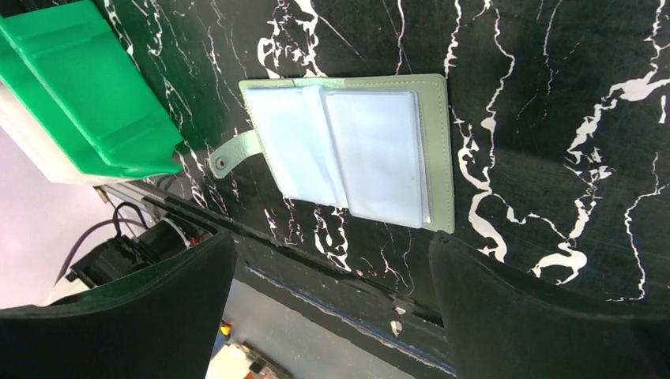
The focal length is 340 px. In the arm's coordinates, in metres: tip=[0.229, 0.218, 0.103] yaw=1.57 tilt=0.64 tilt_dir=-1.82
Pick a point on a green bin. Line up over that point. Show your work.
Green bin: pixel (70, 75)
Spot straight below the gripper: (401, 148)
Offset right in the picture ≈ -0.285 m
Offset up in the picture ≈ -0.006 m, ignoring height (the point only appears above the landing spot because of the viewpoint)
Picture right, in the arm's axes = (cos(yaw), sin(yaw)) = (cos(1.57), sin(1.57)) = (0.001, 1.000)
Picture up, in the arm's axes = (-sin(yaw), cos(yaw)) = (-1.000, 0.001)
Move = offset right * picture right + offset up * picture up = -0.285 * (0.001, 1.000) + (-0.006) * (-1.000, 0.001) = (0.006, -0.285) m
Goal = tip + move = (0.229, 0.218) + (0.006, -0.285) = (0.235, -0.067) m
Length of the move = sqrt(0.006^2 + (-0.285)^2) = 0.285 m
Lined up before moving (within 0.02 m)? 0.285 >= 0.02, so no
